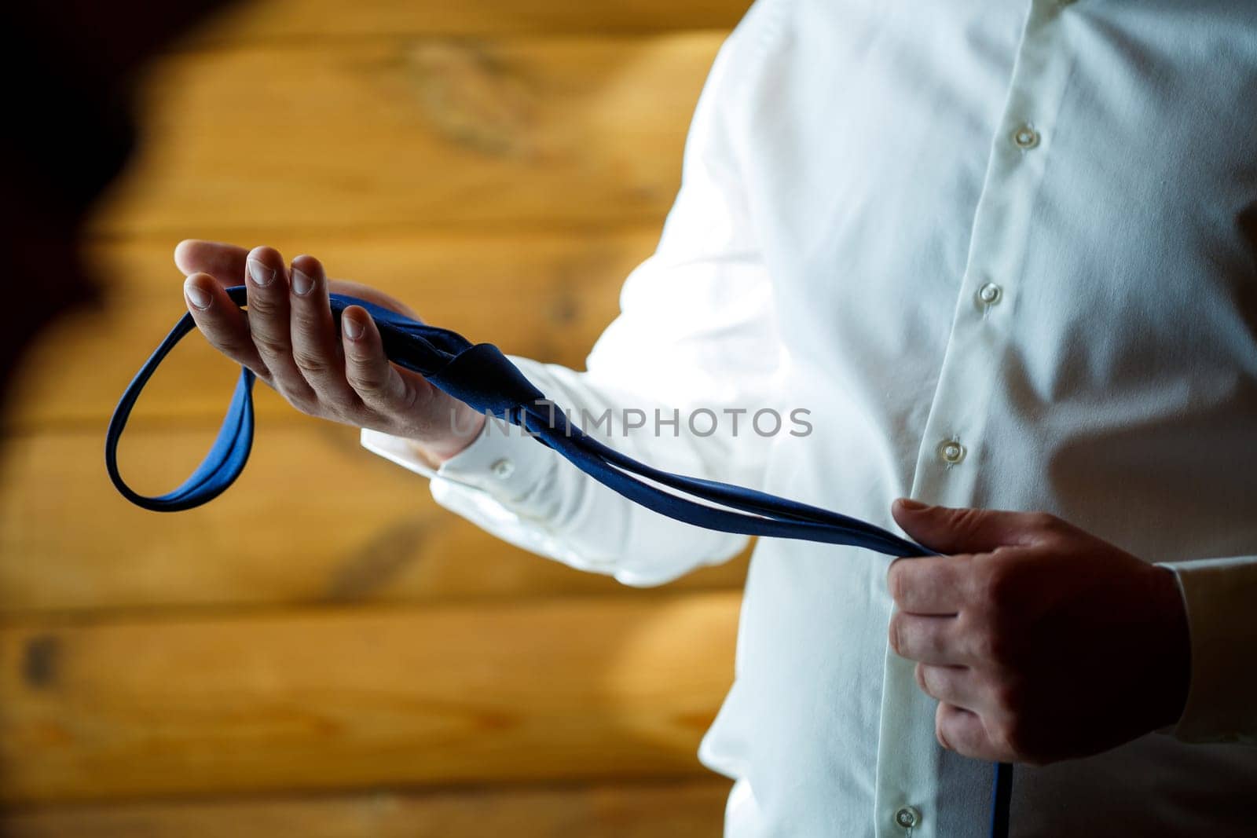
**Quick one: depth of the folded tie loop near (508,404) (centimeters)?**
66.4 cm

